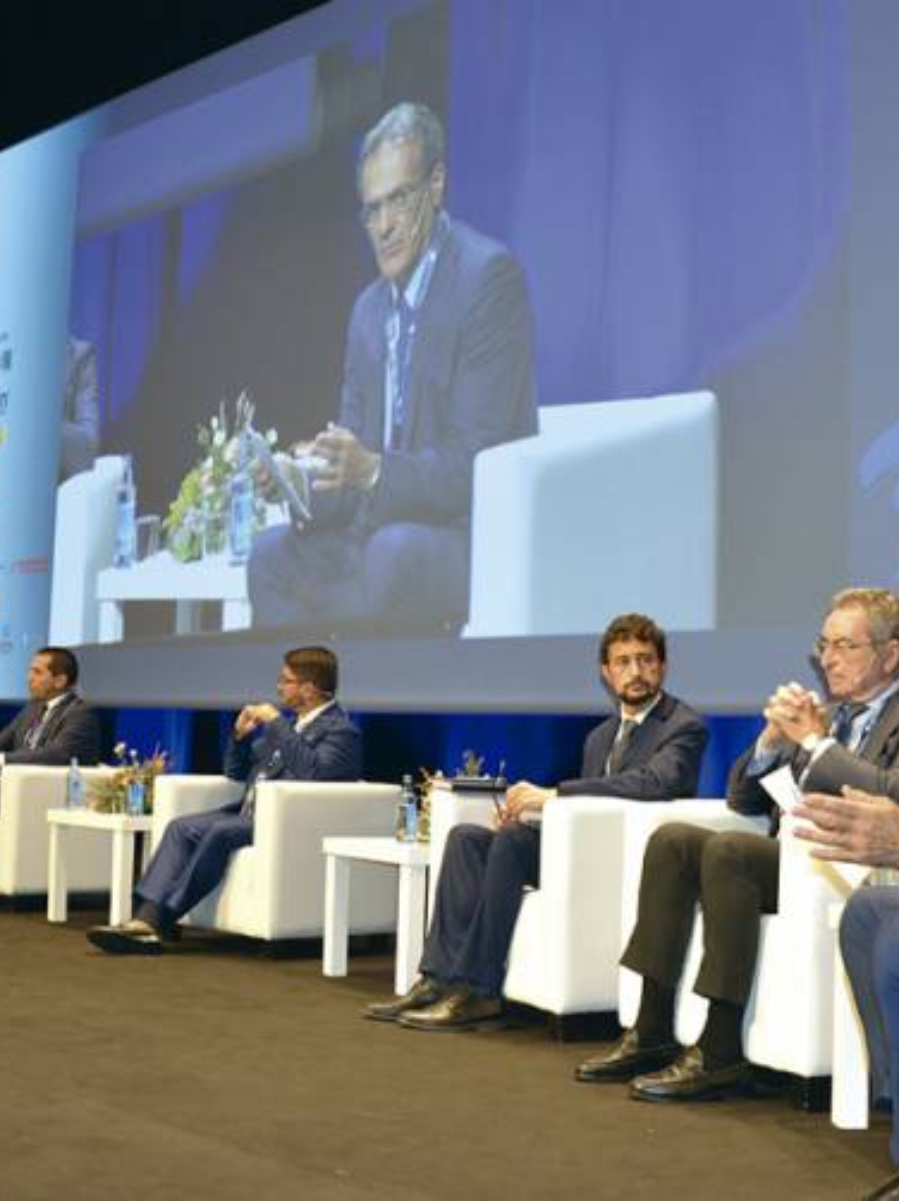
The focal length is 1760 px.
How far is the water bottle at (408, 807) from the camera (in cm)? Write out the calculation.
Edges: (411, 775), (407, 841)
Physical size ≈ 17.9 cm
Apparent size = √((411 − 407)² + (841 − 775)²) = 66 px
Distance from the camera = focal length × physical size ÷ apparent size = 1760 × 17.9 ÷ 66 = 477.3 cm
